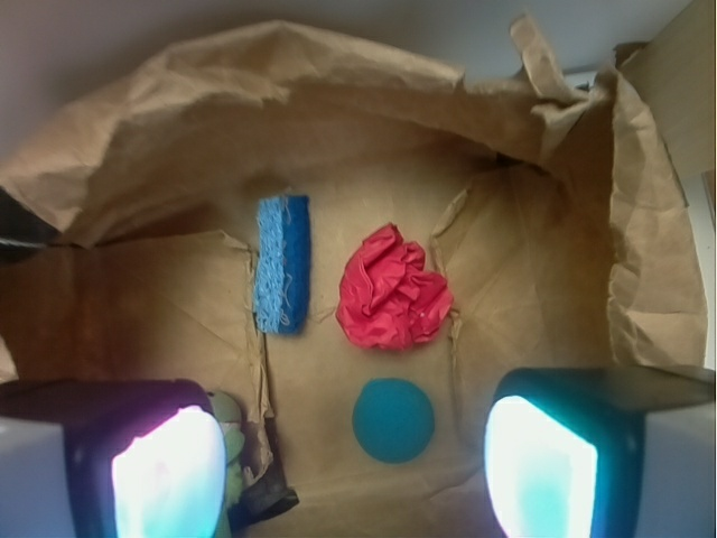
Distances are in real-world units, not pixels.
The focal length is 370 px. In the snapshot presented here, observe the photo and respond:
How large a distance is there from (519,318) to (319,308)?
109 millimetres

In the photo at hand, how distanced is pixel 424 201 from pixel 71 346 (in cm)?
20.5

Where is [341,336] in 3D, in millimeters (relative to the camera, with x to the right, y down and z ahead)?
(0, 35, 205)

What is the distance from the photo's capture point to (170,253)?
0.206m

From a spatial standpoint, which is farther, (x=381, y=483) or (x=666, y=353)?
(x=381, y=483)

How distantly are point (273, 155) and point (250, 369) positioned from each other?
0.115 m

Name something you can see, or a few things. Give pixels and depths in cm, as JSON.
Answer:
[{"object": "red crumpled paper wad", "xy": [394, 290], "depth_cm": 16.7}]

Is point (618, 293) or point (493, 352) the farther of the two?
point (493, 352)

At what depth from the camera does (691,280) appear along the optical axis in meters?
0.096

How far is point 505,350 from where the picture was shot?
19.8cm

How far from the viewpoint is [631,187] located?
0.095m

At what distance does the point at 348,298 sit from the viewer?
162 mm

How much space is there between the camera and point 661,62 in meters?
0.168

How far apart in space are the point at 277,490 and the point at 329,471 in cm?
3.0

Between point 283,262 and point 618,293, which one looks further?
point 283,262

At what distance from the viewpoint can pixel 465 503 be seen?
0.641ft

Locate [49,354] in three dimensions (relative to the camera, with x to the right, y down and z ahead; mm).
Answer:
(-144, 40, 172)

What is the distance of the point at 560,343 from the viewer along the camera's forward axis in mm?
192
